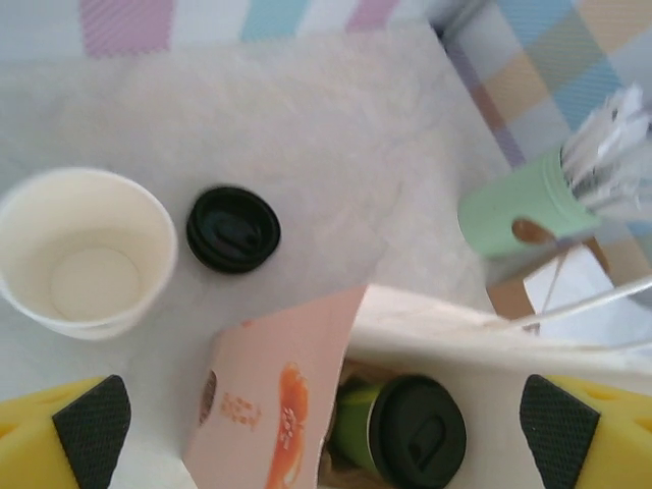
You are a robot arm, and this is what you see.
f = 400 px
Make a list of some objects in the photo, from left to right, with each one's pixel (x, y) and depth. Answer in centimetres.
white paper cup: [85, 254]; 30.3 cm
black cup lid: [230, 229]; 39.3 cm
pink paper bag: [268, 397]; 20.7 cm
black cup lid: [418, 435]; 30.2 cm
brown cardboard box: [509, 299]; 52.5 cm
green cup: [538, 194]; 46.2 cm
brown cardboard box: [628, 262]; 64.5 cm

